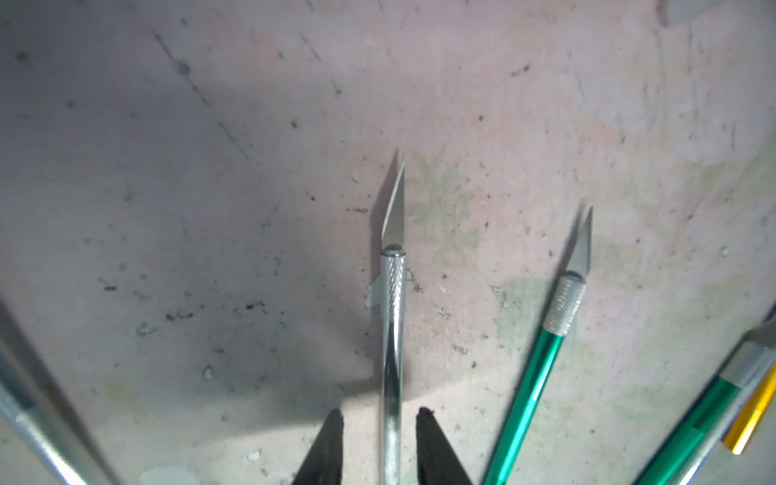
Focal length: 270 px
Measure the sideways offset of the bare-bladed green knife seen at (542, 368) from the jaws.
6.1 cm right
Alignment to the silver carving knife seen at (393, 336), two components please: lateral and vertical.
0.4 cm right and 2.6 cm up
remaining gripper advance to the silver carving knife seen at (393, 336)?
roughly 0.7 cm
